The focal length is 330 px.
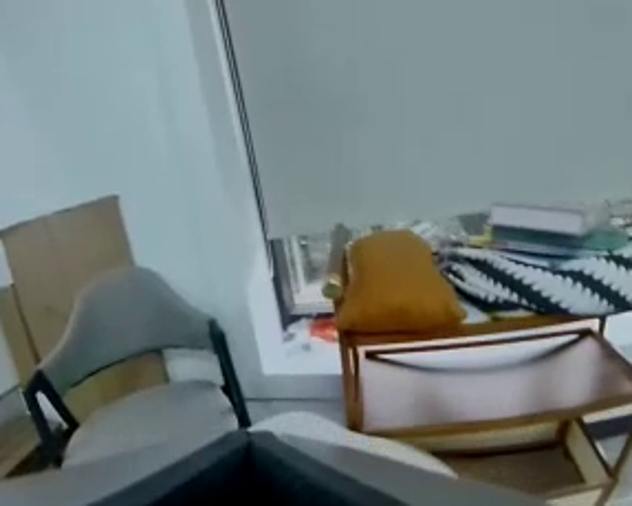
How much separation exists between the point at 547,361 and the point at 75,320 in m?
1.20

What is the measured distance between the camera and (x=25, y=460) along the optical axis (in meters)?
0.77

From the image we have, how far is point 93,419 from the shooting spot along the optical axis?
0.69 m

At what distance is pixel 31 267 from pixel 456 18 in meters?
1.56

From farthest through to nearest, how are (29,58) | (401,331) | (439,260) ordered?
(29,58)
(439,260)
(401,331)

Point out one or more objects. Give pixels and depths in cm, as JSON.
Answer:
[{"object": "wooden rack", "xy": [503, 366], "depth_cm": 73.3}]

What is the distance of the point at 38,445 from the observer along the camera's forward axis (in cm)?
84.0

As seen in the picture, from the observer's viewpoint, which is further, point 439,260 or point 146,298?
point 146,298

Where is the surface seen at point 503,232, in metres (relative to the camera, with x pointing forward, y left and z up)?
(0.575, -0.333, 0.039)

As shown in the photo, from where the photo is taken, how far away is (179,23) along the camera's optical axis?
0.70m

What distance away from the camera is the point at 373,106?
906 mm

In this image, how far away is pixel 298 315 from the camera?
116.1 cm

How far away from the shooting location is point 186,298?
89.8cm

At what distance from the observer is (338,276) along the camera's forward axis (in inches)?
18.81

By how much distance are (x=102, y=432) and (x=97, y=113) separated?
0.87 m

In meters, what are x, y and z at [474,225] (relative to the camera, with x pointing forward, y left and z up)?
(0.986, -0.476, 0.084)

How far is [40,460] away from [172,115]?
1.29 m

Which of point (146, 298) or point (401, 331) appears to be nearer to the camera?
point (401, 331)
